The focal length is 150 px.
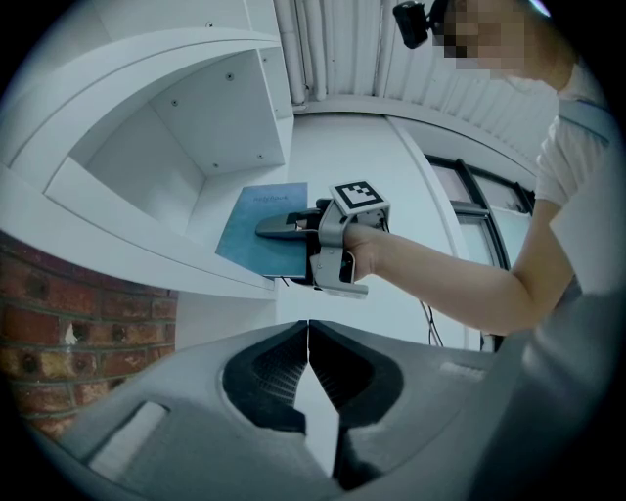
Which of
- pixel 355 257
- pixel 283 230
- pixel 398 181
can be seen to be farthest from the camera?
pixel 398 181

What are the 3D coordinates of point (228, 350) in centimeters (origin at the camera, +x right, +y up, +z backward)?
(-4.2, -5.2, -6.0)

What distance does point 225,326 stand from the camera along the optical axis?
0.240m

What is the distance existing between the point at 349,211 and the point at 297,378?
0.560 ft

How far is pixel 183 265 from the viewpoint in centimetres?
7.0

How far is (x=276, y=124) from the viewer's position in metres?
0.252

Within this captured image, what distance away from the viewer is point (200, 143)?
0.254 meters

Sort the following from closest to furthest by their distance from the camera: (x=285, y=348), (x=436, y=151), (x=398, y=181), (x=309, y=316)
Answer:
(x=285, y=348) < (x=309, y=316) < (x=398, y=181) < (x=436, y=151)

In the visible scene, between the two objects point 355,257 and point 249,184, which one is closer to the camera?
point 355,257

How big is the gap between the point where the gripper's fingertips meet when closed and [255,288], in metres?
0.098

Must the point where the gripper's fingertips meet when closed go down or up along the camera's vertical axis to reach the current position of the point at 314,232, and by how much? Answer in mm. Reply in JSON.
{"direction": "up", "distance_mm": 75}

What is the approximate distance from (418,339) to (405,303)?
160 mm

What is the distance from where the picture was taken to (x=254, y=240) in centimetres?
22.5

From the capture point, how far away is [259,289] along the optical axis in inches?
7.22

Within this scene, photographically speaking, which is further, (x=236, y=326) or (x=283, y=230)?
(x=236, y=326)

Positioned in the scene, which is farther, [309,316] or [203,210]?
[309,316]

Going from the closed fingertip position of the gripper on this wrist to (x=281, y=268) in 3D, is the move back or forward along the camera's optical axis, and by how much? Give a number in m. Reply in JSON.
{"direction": "forward", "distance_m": 0.096}

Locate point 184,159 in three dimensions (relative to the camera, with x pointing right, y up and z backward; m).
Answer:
(-0.317, 0.221, -0.267)

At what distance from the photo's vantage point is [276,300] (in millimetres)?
254

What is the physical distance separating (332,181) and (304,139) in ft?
1.598

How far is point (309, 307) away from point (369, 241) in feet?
1.451

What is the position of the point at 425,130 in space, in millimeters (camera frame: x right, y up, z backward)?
(1131, 1169, -1005)

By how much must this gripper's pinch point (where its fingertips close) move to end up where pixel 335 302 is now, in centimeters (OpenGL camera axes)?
(8.5, -15.5, -43.2)

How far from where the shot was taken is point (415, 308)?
1.663 ft

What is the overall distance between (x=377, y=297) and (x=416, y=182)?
0.733m

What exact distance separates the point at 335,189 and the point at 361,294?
0.140 m

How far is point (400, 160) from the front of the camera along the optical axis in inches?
31.99
